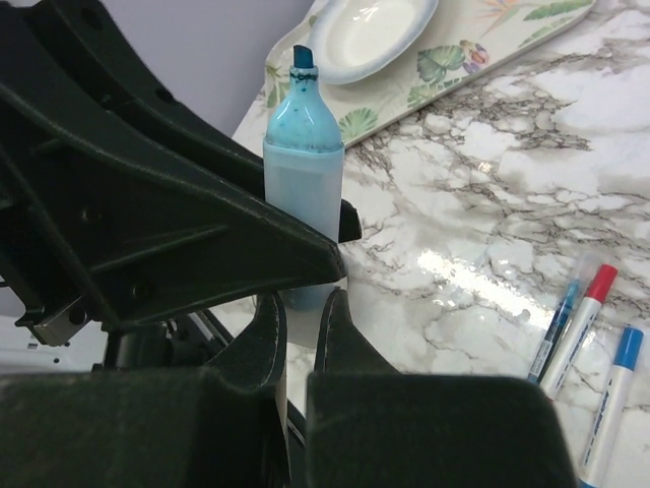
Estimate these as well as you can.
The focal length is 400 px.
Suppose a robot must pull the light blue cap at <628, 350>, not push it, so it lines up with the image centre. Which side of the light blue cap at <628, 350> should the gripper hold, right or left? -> Left.
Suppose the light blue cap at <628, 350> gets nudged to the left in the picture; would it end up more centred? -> Yes.
